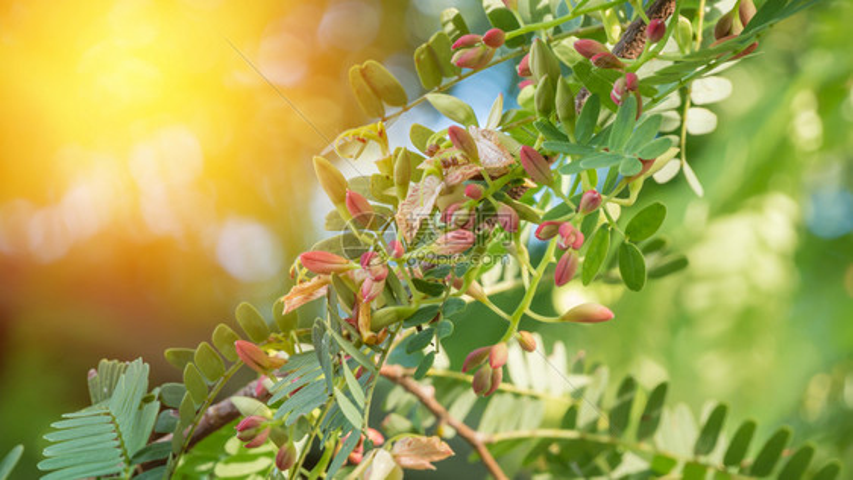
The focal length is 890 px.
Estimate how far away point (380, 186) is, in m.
0.208
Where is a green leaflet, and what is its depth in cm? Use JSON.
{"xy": [595, 254], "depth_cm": 22.4}
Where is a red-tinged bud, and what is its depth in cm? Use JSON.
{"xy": [325, 263], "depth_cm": 19.1}
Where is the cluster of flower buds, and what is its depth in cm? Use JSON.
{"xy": [565, 245], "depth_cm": 19.7}
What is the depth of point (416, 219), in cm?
19.3
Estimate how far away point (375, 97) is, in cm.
22.5
